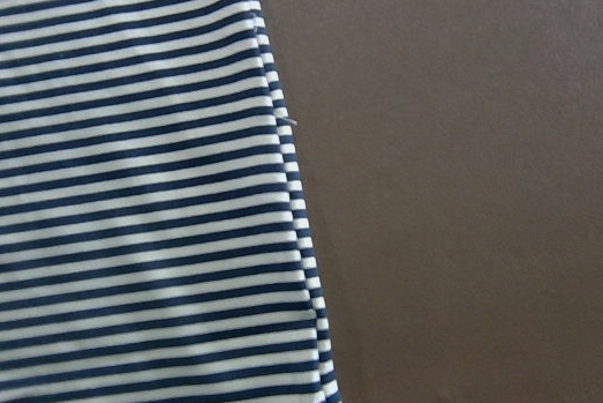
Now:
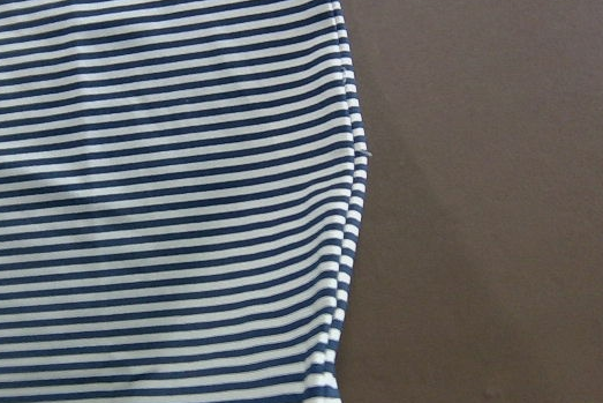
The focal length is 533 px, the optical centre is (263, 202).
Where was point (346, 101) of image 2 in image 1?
[259, 55]
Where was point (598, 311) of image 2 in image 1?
[567, 292]
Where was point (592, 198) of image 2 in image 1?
[550, 159]
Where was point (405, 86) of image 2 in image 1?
[328, 37]
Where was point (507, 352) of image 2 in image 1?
[465, 349]
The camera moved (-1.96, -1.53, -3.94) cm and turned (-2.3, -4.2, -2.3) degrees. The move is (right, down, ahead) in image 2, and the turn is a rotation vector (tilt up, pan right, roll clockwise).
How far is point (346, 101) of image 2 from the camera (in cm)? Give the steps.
Match in image 1: (259, 55)
Lens distortion: small
Without the rotation = (259, 55) rotated by (2.3, 4.2, 2.3) degrees = (305, 32)
Disparity in y = 32 − 101 = -69 px
Pixels from centre = 32 − 202 = -170 px
Depth = (focal length × move down − pixels from centre × move ahead) / disparity = (533 × (-1.53) − (-170) × (-3.94)) / (-69) = (-815.49 − 669.8) / (-69) = -1485.29 / (-69) = 21.5 cm
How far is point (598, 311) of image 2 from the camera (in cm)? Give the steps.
Match in image 1: (567, 292)
Lens distortion: small
Without the rotation = (567, 292) rotated by (2.3, 4.2, 2.3) degrees = (615, 287)
Disparity in y = 287 − 311 = -24 px
Pixels from centre = 287 − 202 = 85 px
Depth = (focal length × move down − pixels from centre × move ahead) / disparity = (533 × (-1.53) − 85 × (-3.94)) / (-24) = (-815.49 − (-334.9)) / (-24) = -480.59 / (-24) = 20.0 cm
